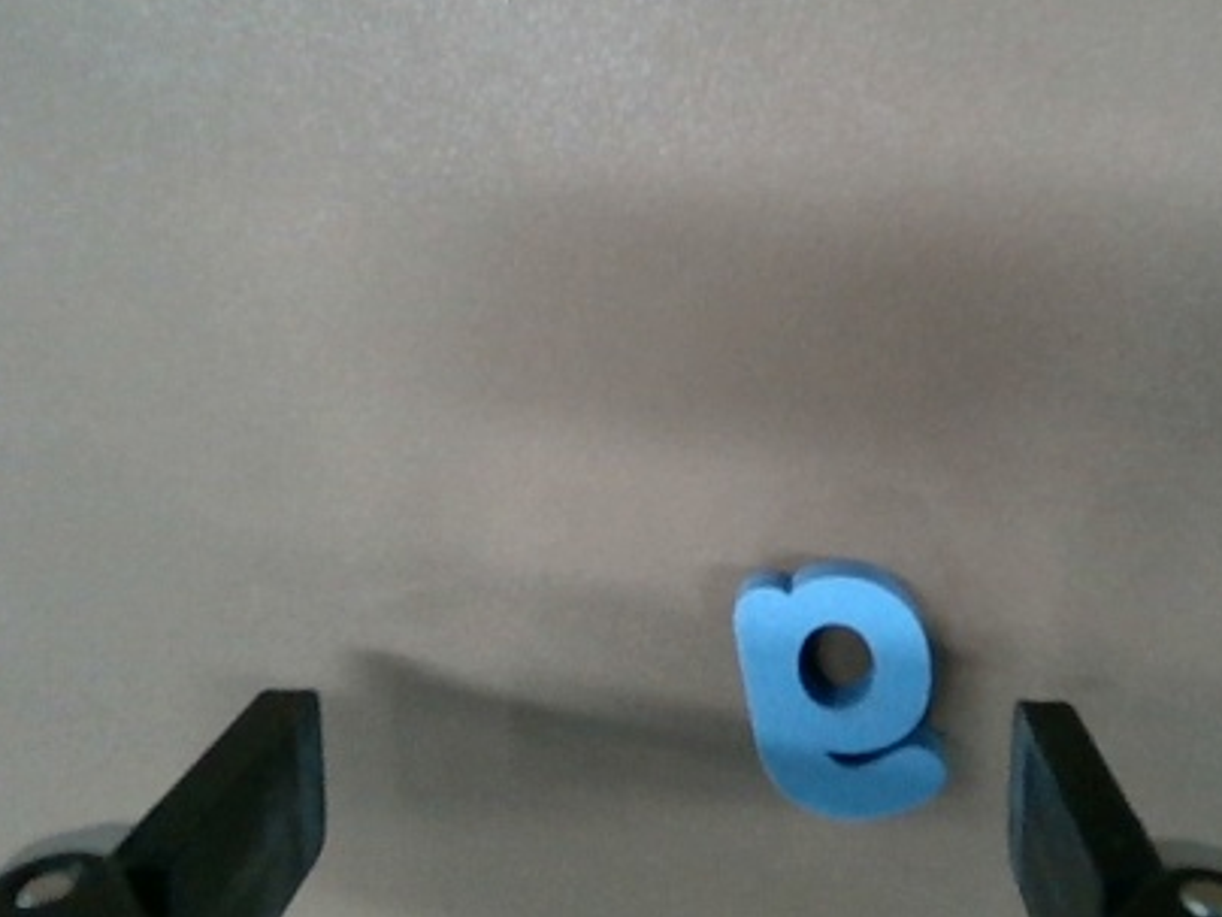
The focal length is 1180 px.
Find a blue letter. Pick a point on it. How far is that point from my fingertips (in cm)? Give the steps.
Where the fingertips would meet: pixel (668, 756), depth: about 16.4 cm
Blue letter: pixel (848, 752), depth: about 15.3 cm
Forward = object depth - fingertip depth = 15.3 - 16.4 = -1.1 cm
Right of the fingertips: about 2.4 cm
Down from the fingertips: about -0.5 cm
Straight-line distance = sqrt(forward^2 + right^2 + down^2) = sqrt((-1.1)^2 + 2.4^2 + (-0.5)^2) = 2.7 cm
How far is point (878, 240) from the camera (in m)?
0.148
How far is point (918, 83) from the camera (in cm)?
14.5
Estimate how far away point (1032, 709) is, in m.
0.144
